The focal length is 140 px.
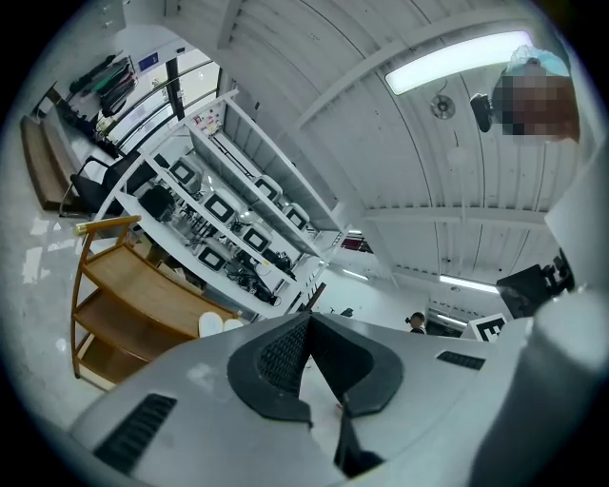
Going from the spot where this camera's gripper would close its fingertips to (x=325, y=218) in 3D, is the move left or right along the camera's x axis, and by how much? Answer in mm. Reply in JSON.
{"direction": "right", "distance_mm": 208}

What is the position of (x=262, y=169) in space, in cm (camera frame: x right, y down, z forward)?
(-57.7, -93.5, 164.8)

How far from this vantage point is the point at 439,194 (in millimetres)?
1446

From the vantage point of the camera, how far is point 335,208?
2.38 meters

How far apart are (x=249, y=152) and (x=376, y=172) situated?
173.6cm

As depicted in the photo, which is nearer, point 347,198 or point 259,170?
point 259,170

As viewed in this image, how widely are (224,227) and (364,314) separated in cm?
480.0

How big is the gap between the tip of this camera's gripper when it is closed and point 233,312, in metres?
0.76

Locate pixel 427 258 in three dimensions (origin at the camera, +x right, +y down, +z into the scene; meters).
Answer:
(2.496, 0.298, 2.503)

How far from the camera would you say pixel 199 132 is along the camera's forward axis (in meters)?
0.81

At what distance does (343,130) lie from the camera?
161.4 centimetres

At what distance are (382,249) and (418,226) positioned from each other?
113.3 centimetres

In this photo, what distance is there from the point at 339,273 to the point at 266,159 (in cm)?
534.3

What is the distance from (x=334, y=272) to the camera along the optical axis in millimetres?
6095

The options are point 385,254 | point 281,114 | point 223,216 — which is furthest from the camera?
point 385,254

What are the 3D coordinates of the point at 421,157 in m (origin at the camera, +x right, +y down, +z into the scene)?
(1.306, -1.005, 1.265)

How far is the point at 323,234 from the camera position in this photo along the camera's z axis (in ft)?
7.02

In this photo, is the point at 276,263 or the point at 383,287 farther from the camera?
the point at 383,287

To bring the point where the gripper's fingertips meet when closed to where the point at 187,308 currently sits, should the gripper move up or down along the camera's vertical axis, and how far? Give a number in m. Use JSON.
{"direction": "down", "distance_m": 0.206}

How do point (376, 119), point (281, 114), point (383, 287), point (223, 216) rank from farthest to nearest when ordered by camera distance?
point (383, 287) > point (281, 114) > point (376, 119) > point (223, 216)

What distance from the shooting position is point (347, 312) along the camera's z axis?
439.0 centimetres

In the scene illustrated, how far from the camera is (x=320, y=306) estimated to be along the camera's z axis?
17.767 ft

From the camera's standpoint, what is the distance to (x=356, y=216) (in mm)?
2537

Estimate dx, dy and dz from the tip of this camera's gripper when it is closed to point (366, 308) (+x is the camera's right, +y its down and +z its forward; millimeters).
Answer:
(1950, 2112, 4283)

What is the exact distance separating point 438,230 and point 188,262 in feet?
10.51

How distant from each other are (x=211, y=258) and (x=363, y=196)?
2472 mm
